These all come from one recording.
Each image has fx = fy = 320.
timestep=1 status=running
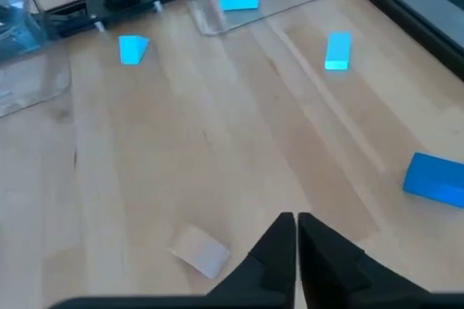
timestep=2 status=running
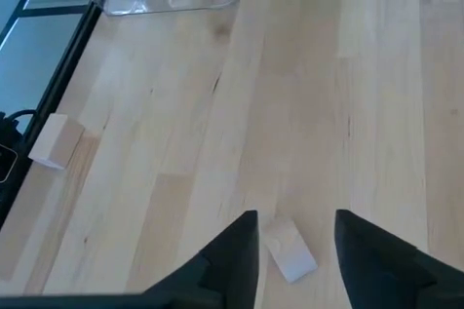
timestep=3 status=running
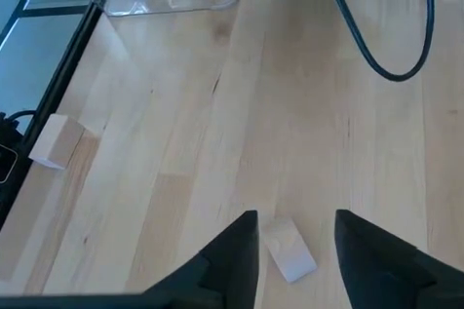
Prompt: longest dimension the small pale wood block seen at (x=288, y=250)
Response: 57 mm or so.

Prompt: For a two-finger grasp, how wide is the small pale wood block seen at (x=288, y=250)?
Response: The small pale wood block seen at (x=288, y=250): about 32 mm.

